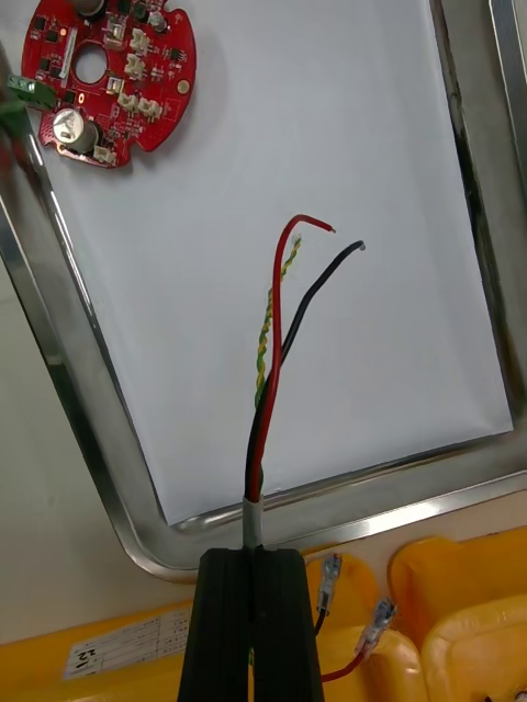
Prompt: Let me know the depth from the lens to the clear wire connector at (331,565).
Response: 25.6 cm

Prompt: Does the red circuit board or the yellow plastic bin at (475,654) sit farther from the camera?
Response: The yellow plastic bin

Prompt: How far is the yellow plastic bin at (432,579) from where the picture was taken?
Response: 24.3 cm

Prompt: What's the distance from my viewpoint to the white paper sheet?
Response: 22.2 cm

